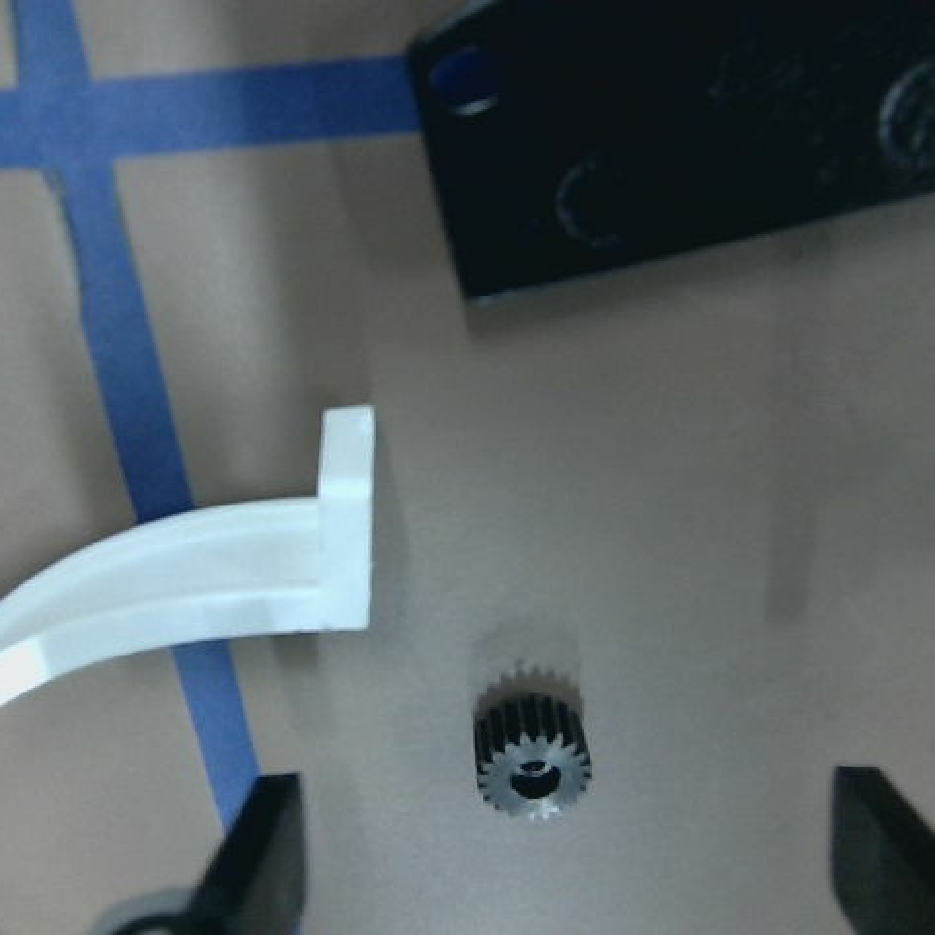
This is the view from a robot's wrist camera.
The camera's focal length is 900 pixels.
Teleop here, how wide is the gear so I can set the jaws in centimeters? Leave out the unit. 2.0
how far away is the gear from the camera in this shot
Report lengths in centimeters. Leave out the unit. 16.1
